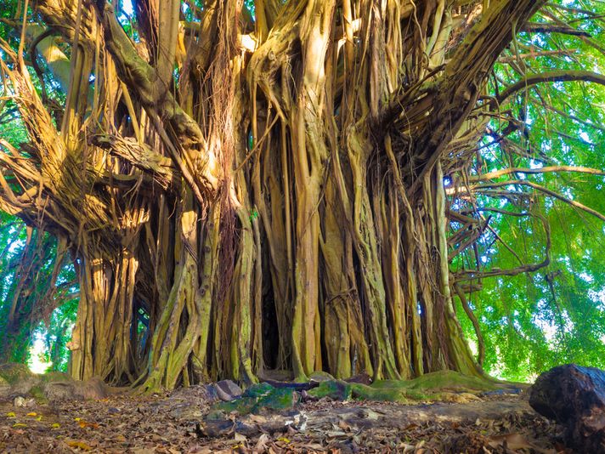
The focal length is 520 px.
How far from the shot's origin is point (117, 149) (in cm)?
350

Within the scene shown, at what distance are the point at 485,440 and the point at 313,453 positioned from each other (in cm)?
53

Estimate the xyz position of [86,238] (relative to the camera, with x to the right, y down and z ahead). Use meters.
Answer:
(-1.95, 0.10, 4.63)

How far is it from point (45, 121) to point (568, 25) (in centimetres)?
454

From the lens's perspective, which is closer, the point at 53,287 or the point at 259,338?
the point at 259,338

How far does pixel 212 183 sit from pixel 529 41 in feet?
10.1

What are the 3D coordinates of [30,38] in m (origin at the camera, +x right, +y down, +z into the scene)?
(-3.03, -2.09, 5.70)

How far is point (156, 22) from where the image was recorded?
3.40m

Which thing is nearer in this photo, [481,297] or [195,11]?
[195,11]

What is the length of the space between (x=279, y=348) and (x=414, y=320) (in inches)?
42.8

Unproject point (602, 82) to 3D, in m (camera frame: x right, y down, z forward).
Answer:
(2.06, -0.99, 3.54)

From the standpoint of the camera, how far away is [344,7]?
448 cm

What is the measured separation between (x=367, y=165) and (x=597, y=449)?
3.16 m

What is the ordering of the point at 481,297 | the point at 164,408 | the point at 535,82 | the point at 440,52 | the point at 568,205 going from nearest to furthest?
1. the point at 164,408
2. the point at 535,82
3. the point at 440,52
4. the point at 568,205
5. the point at 481,297

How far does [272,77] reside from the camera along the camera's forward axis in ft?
14.6

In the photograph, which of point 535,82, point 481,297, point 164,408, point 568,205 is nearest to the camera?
point 164,408

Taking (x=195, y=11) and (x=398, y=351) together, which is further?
(x=195, y=11)

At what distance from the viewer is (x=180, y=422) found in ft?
7.39

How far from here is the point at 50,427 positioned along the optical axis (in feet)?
6.70

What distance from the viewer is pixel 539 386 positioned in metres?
1.66

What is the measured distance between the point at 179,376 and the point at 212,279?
749 millimetres

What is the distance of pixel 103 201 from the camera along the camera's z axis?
462 centimetres

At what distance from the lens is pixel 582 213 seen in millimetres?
5564
